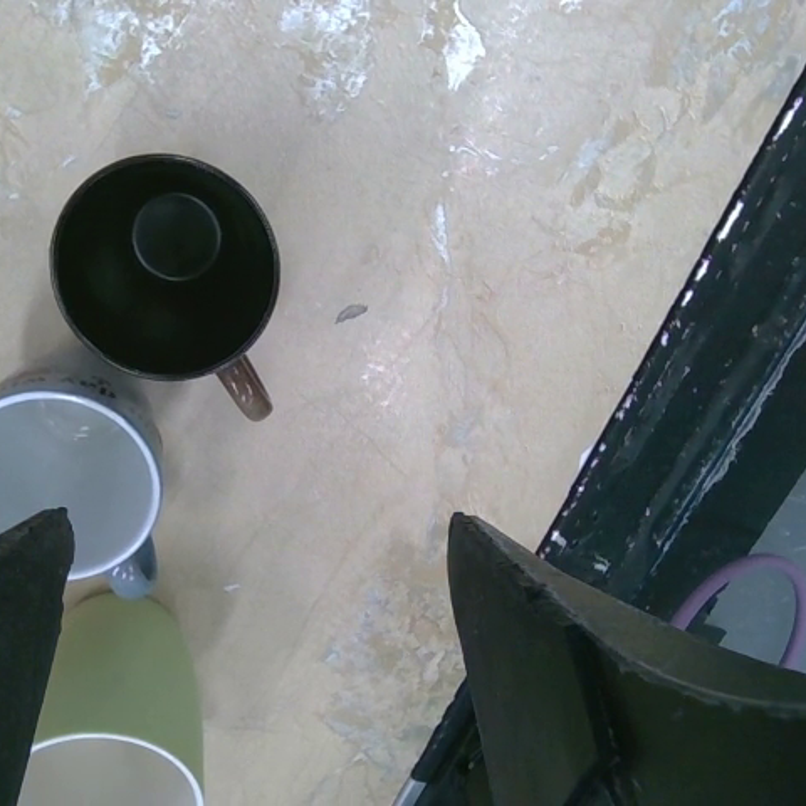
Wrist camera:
Which way does the green mug located at 141,771 need to move, left or right, to be horizontally centred in the photo? Answer: Right
To be placed on the black mug located at 165,269, does the green mug located at 141,771 have to go down or up in the frame? Answer: Up
Is the end effector's horizontal position to the left of the black mug located at 165,269? Answer: Nope
